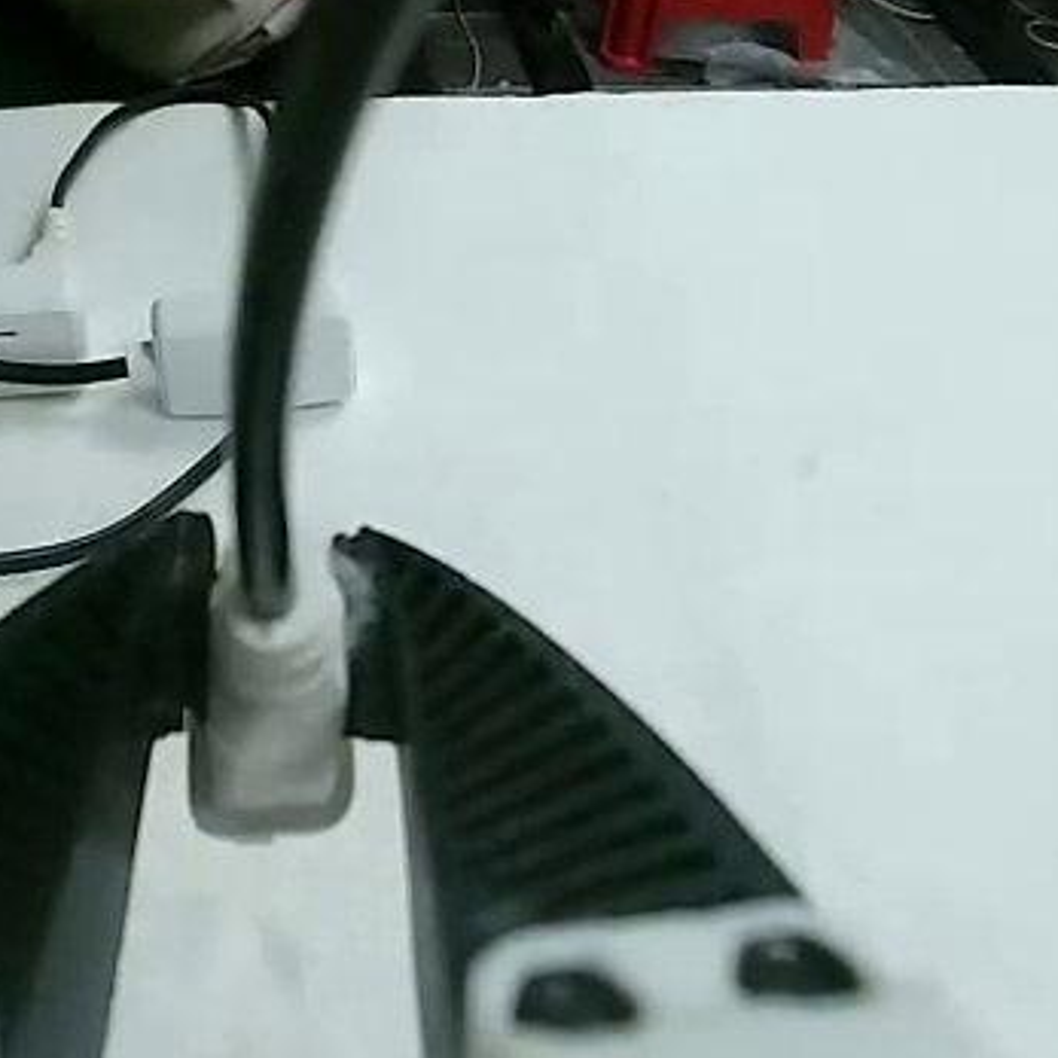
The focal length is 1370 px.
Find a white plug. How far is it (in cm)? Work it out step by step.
Location: (257, 721)
Edges: (208, 692), (349, 692)
Span in the image = 349 - 208 = 141 px
Real span ≈ 1.2 cm
Depth = focal length * real span / span in the image = 1370 * 1.2 / 141 = 11.7 cm
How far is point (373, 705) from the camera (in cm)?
12.1
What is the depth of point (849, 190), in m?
0.432
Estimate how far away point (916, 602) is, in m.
0.306
